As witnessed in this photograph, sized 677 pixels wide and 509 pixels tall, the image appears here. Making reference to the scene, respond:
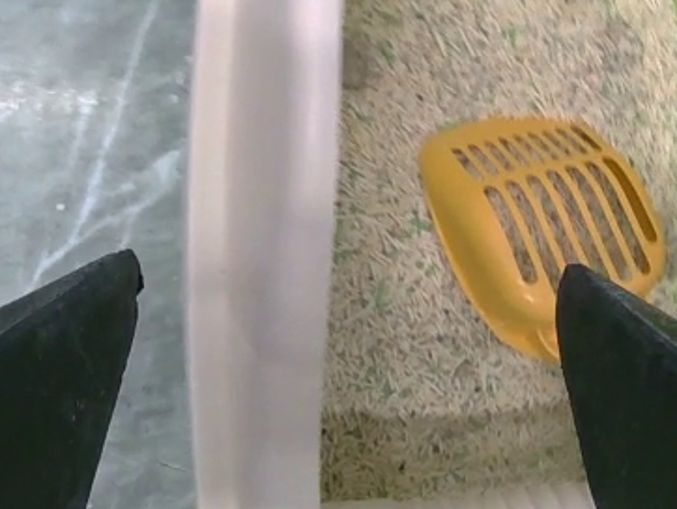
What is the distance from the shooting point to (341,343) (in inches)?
13.26

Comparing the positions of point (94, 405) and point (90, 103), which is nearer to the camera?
point (94, 405)

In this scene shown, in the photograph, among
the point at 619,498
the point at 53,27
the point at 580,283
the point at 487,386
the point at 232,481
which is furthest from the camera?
the point at 487,386

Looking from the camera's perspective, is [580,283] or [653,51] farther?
[653,51]

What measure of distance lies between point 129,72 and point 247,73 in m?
0.103

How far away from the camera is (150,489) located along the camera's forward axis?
0.339m

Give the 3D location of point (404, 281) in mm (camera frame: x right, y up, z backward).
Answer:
(31, -12, -339)

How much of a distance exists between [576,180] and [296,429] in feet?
0.559

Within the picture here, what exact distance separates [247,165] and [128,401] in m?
0.151

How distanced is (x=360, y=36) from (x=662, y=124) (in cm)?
17.3

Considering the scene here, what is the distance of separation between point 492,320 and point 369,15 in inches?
5.84

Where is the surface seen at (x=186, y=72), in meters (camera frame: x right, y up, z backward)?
(-0.068, 0.082, -0.325)

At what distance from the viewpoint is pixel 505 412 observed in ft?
1.199

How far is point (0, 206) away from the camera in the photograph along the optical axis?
313 mm

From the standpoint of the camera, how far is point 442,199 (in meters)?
0.321

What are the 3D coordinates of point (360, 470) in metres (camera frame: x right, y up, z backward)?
(0.010, -0.100, -0.352)

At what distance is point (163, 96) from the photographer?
0.325 meters

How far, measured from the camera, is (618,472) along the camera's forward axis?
11.1 centimetres

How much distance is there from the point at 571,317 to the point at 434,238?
205 millimetres

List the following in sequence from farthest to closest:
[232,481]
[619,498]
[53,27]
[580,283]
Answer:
1. [53,27]
2. [232,481]
3. [580,283]
4. [619,498]

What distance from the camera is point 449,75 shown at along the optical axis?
337 millimetres

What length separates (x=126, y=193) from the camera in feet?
1.066

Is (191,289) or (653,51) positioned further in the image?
(653,51)
